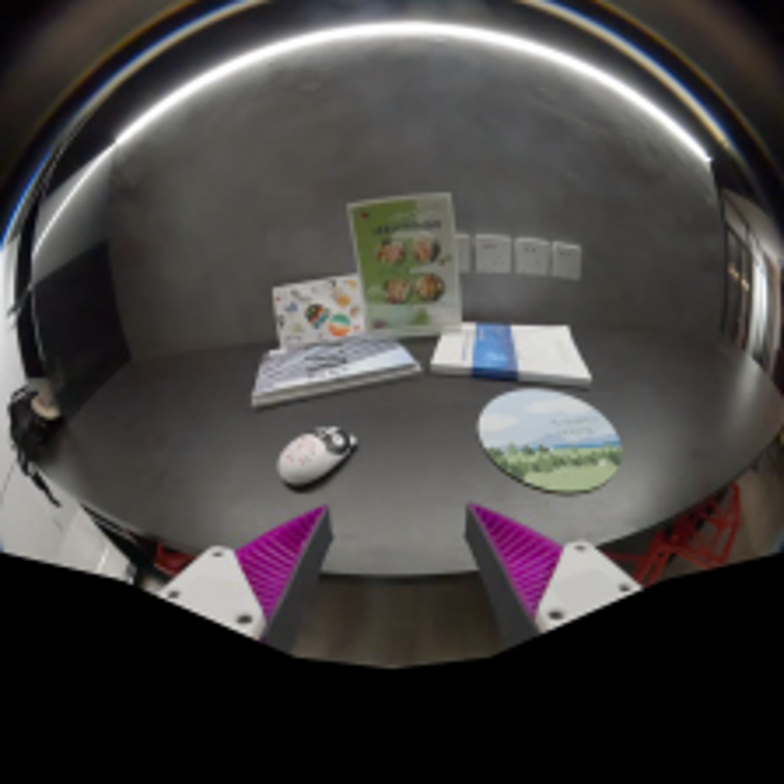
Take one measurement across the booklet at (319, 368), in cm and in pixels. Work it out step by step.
Actual size: about 30.2 cm
Edges: (256, 381), (407, 351)
Apparent size = sqrt((407 - 256)^2 + (381 - 351)^2) = 154 px
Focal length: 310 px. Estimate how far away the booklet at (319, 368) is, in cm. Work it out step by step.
Depth = focal length * actual size / apparent size = 310 * 30.2 / 154 = 60.8 cm
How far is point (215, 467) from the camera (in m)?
0.361
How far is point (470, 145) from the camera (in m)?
0.514
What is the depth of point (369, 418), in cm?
44.6
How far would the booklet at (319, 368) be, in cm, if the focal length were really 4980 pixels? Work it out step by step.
Depth = focal length * actual size / apparent size = 4980 * 30.2 / 154 = 976.6 cm
